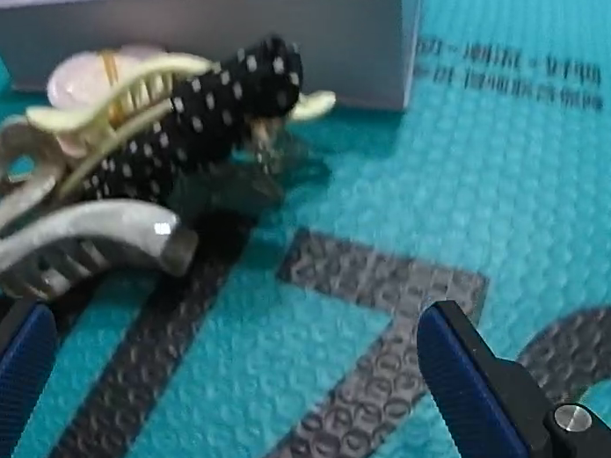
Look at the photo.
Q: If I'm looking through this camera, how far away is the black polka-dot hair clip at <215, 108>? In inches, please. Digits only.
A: 6.3
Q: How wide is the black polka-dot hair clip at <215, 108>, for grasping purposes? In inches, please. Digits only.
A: 1.1
